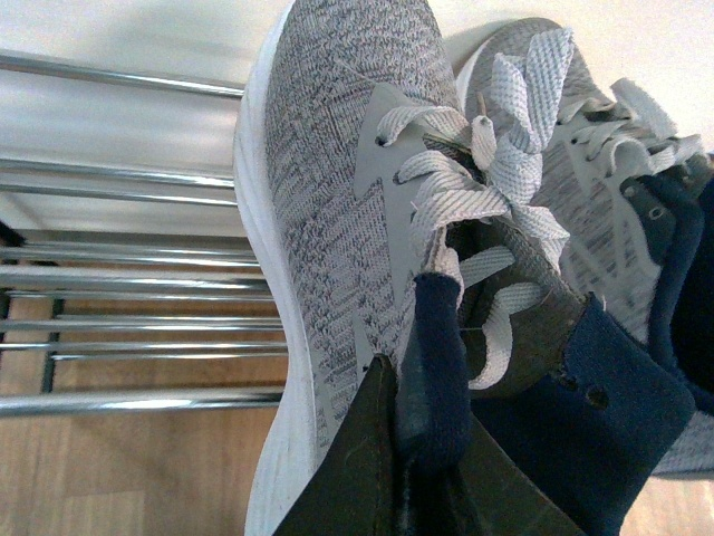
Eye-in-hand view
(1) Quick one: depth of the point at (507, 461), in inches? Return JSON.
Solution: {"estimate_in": 2.5}
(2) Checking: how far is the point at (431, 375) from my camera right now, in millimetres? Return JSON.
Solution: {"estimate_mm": 69}
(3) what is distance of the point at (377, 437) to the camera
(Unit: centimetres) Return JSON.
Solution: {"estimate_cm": 6.7}
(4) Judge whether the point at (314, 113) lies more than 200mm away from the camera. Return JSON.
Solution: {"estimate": false}
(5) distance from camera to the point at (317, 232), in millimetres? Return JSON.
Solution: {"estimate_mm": 129}
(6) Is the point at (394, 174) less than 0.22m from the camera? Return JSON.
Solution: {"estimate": true}
